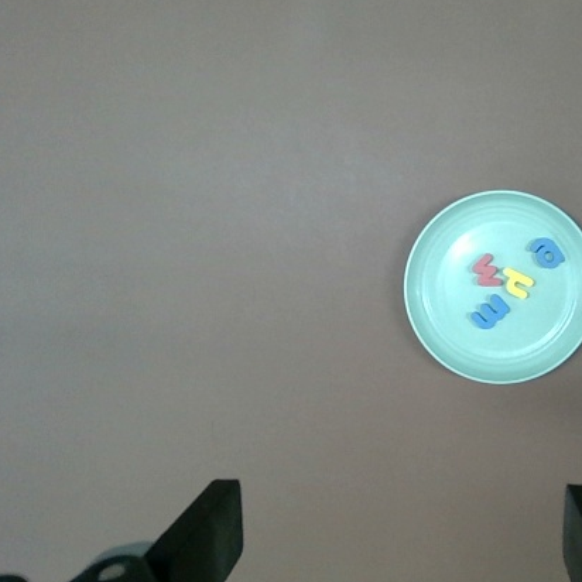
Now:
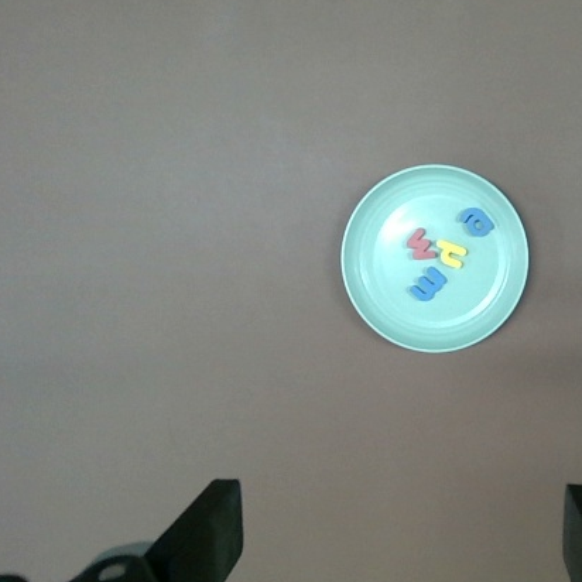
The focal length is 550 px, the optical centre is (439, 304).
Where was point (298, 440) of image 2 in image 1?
[340, 456]
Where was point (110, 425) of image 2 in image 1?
[156, 421]
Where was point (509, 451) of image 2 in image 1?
[556, 493]
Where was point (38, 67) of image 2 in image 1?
[127, 61]
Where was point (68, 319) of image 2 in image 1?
[126, 311]
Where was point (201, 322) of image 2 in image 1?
[255, 327]
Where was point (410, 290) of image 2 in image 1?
[471, 316]
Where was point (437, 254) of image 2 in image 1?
[502, 282]
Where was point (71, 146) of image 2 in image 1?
[149, 140]
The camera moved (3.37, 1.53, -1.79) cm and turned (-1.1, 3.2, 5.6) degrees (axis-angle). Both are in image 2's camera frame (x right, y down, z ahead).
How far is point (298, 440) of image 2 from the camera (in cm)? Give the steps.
In image 1: (340, 456)
Lens distortion: small
With the camera's turn undone = (340, 456) rotated by (1.1, -3.2, -5.6) degrees = (324, 457)
Shift in x = 324 - 298 = 26 px
Pixels from centre = 324 - 439 = -115 px
Depth = (focal length * move right - pixels from centre * move ahead) / shift = (550 * 3.37 - (-115) * (-1.79)) / 26 = (1853.5 - 205.85) / 26 = 1647.65 / 26 = 63.4 cm
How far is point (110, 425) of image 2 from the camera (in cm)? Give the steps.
In image 1: (156, 421)
Lens distortion: small
With the camera's turn undone = (156, 421) rotated by (1.1, -3.2, -5.6) degrees = (130, 443)
Shift in x = 130 - 110 = 20 px
Pixels from centre = 130 - 439 = -309 px
Depth = (focal length * move right - pixels from centre * move ahead) / shift = (550 * 3.37 - (-309) * (-1.79)) / 20 = (1853.5 - 553.11) / 20 = 1300.39 / 20 = 65.0 cm
